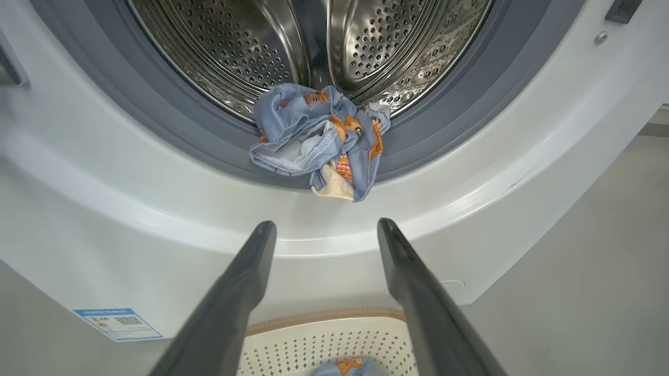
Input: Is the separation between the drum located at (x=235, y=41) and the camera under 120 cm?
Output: Yep
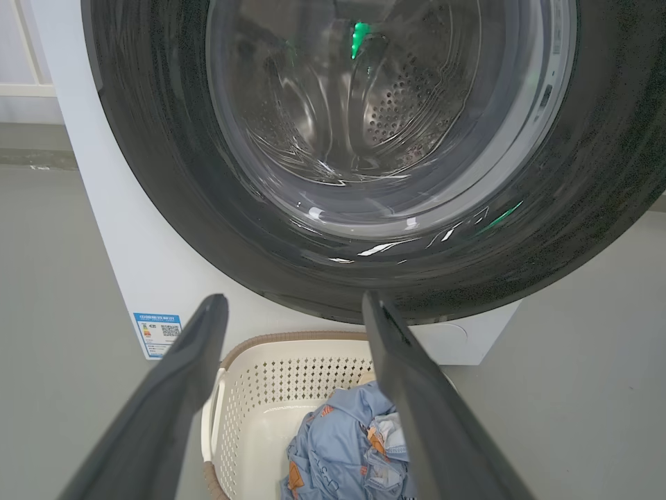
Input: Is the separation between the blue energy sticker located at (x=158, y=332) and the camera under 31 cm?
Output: Nope
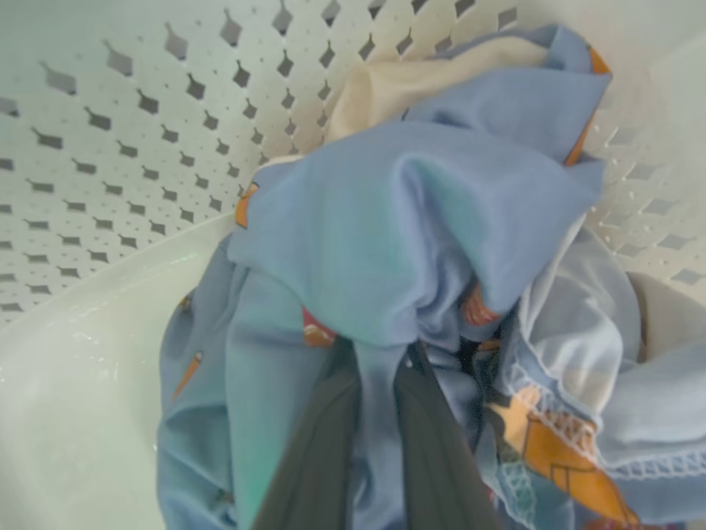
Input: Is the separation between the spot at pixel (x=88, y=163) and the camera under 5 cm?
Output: Nope
